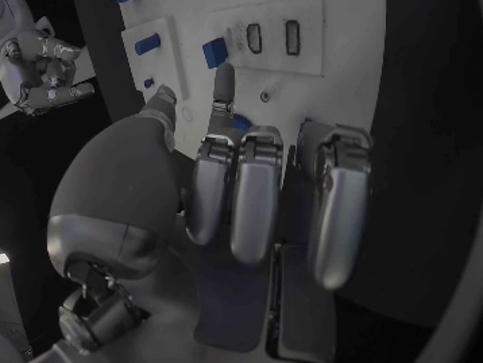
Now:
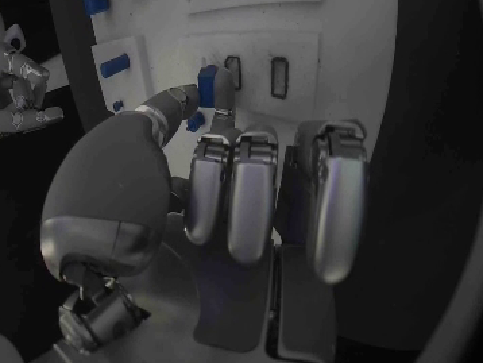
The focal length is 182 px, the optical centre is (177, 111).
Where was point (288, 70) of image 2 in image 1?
[299, 31]
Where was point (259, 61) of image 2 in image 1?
[275, 25]
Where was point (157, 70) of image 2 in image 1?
[186, 46]
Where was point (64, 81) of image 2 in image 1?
[89, 72]
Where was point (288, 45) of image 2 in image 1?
[297, 10]
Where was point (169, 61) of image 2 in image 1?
[197, 36]
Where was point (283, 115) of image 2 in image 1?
[298, 70]
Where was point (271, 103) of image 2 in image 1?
[287, 60]
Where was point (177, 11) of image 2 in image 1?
out of view
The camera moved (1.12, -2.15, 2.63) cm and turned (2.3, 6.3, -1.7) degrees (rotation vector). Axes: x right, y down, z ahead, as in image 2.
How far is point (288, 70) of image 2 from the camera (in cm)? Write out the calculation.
In image 1: (299, 31)
Lens distortion: too large to triangulate
Depth by eye ≈ 10.3 cm
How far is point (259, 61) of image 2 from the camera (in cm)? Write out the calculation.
In image 1: (275, 25)
Lens distortion: too large to triangulate
Depth by eye ≈ 11.6 cm
